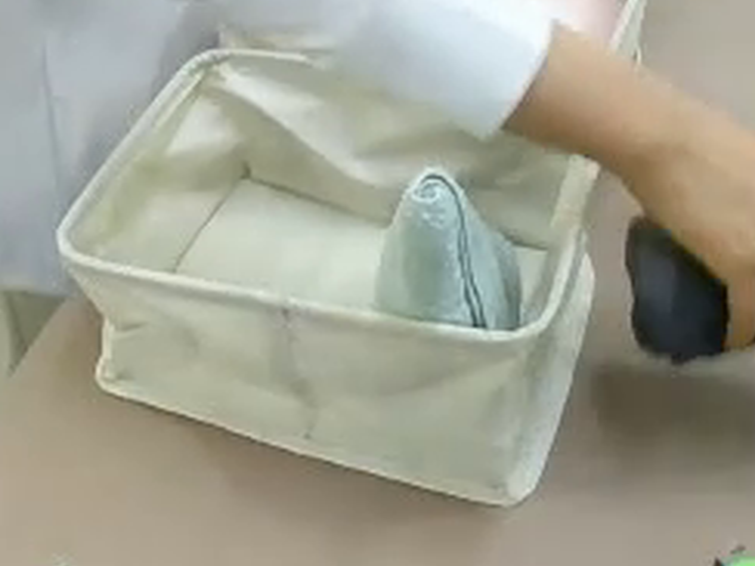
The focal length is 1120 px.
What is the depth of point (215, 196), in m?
0.785
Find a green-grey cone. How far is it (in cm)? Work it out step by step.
Position in the image: (447, 258)
Edges: (444, 324), (466, 193)
Size in pixels = sqrt((466 - 444)^2 + (324 - 193)^2) = 133 px
Actual size ≈ 6.7 cm
Depth = focal length * actual size / size in pixels = 1120 * 6.7 / 133 = 56.4 cm
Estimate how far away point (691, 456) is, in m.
0.655
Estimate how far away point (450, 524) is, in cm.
62.2
